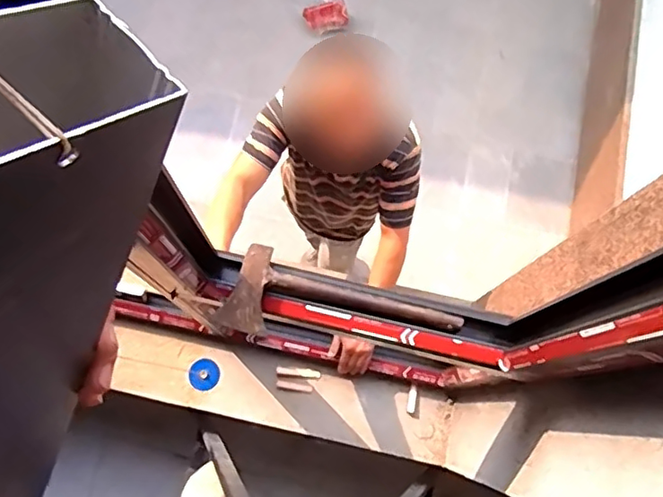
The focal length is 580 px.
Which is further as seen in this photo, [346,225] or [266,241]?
[266,241]

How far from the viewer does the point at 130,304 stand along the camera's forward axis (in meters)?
1.550

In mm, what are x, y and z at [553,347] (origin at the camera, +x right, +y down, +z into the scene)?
(264, 118, 708)

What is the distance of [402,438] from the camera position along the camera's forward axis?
1570mm

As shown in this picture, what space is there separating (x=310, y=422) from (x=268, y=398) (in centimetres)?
13.3

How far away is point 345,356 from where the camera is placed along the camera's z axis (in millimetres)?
1545

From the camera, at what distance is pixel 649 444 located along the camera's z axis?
66.9 centimetres

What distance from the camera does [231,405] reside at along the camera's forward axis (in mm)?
1603

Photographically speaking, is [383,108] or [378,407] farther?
[378,407]

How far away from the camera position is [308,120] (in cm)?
136.1

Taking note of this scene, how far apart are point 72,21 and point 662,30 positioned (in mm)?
2844

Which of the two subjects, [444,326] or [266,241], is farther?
[266,241]

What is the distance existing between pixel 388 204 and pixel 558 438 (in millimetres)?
769

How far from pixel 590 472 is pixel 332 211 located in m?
1.094

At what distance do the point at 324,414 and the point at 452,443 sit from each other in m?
0.346

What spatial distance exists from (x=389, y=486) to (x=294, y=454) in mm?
365

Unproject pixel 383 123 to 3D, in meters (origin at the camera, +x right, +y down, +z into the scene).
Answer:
(0.124, -0.300, 1.400)

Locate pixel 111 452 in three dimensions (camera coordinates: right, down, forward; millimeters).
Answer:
(-752, 698, 1952)

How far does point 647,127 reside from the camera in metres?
2.583

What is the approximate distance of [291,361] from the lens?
159.1cm

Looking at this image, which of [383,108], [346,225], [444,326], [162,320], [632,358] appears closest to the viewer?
[632,358]

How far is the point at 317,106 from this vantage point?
52.31 inches

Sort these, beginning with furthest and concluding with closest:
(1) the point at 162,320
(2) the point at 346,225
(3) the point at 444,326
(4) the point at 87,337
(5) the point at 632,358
(2) the point at 346,225 → (1) the point at 162,320 → (3) the point at 444,326 → (5) the point at 632,358 → (4) the point at 87,337
